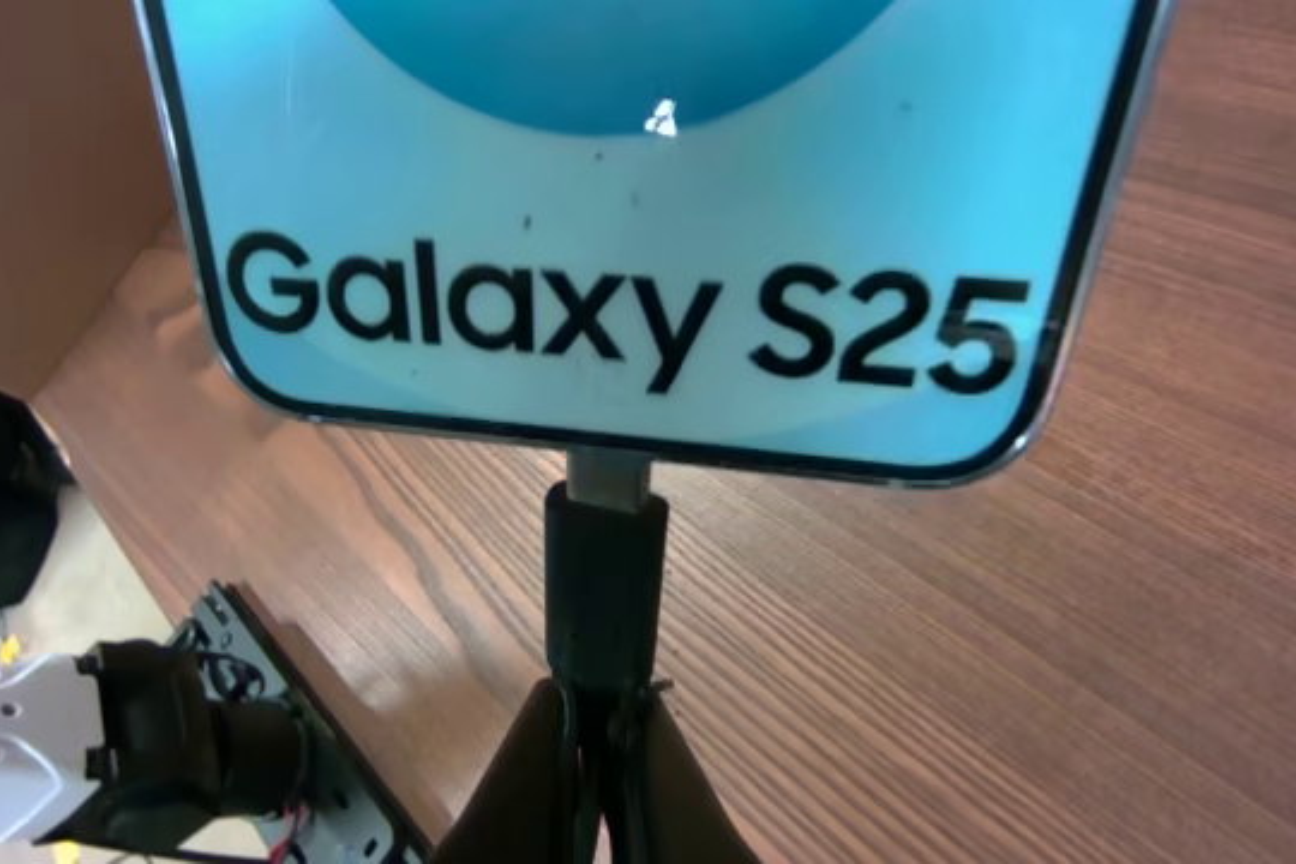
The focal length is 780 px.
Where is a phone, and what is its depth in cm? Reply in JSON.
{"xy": [678, 229], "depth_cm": 5.8}
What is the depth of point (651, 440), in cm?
6.5
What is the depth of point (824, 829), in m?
0.352
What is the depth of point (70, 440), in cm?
72.6
